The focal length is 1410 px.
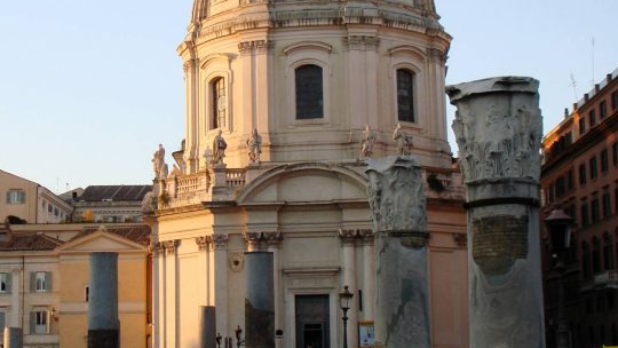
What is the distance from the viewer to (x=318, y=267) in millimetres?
59832

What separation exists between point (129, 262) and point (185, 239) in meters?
15.1

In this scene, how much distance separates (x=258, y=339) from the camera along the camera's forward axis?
33095 mm

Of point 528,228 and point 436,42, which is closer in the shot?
point 528,228

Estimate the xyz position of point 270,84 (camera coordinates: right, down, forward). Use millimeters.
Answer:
(-1689, -3968, 62319)

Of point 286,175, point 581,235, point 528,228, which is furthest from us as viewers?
point 581,235

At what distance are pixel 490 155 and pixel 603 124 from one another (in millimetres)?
51676

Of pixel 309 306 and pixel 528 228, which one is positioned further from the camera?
pixel 309 306

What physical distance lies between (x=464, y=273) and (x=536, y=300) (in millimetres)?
43781

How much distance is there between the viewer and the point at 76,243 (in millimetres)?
79404

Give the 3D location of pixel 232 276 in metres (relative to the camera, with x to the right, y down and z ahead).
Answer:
(-3.24, 4.35, 60.15)

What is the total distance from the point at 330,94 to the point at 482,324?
44342 mm

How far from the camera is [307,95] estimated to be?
62.6 metres

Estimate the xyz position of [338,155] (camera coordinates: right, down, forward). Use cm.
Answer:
(126, -82, 6140)

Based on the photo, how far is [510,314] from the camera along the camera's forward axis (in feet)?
59.0

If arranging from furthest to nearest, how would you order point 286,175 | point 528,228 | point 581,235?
1. point 581,235
2. point 286,175
3. point 528,228

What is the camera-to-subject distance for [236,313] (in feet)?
196

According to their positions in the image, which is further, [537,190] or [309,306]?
[309,306]

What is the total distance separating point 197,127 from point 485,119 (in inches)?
1835

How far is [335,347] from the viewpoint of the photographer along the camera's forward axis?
58.9 m

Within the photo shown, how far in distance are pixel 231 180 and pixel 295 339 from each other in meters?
7.33

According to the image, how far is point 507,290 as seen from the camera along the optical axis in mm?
18105

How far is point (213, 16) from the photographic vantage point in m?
64.3
